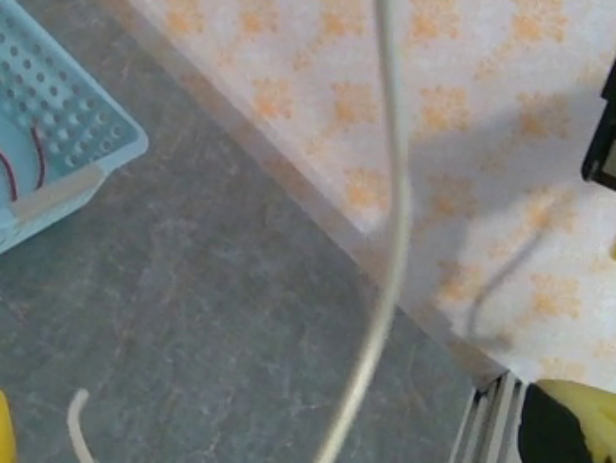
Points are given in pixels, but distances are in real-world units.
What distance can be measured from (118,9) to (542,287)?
0.553 m

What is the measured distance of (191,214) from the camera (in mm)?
610

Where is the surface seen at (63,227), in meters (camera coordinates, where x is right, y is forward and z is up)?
(-0.181, 0.508, 0.003)

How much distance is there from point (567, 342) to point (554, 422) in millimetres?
708

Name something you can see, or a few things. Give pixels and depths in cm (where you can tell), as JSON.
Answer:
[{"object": "white cable", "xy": [399, 214]}, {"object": "blue basket", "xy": [54, 113], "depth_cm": 51.4}]

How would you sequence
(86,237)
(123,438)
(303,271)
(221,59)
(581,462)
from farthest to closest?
(221,59)
(303,271)
(86,237)
(123,438)
(581,462)

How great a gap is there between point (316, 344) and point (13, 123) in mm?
308

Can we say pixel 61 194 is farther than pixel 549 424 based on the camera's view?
Yes

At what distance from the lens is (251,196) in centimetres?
68.6

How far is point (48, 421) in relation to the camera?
41.2 centimetres

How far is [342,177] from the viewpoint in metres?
0.774

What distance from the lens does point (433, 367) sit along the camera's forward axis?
2.297 feet

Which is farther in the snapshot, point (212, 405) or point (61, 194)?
point (212, 405)

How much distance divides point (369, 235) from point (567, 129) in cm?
23.5

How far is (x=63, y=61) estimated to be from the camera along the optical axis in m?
0.495

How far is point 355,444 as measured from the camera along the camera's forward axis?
22.25 inches

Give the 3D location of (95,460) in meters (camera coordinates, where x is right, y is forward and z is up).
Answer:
(-0.126, 0.417, -0.134)

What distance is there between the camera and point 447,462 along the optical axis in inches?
24.55
